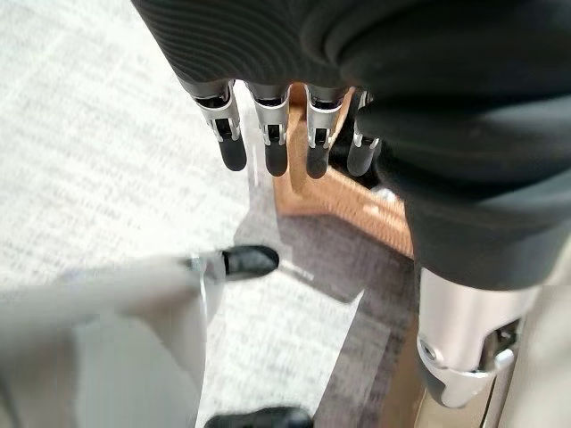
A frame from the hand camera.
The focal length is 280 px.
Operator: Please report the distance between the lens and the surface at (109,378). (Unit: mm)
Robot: 164 mm
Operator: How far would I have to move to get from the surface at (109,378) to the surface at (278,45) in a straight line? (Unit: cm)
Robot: 19.7 cm
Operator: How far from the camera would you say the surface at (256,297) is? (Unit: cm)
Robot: 54.2 cm
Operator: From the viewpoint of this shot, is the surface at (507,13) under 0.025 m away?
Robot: no
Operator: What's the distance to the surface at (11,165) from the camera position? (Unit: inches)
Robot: 19.8 in
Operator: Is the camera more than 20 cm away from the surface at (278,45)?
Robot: no
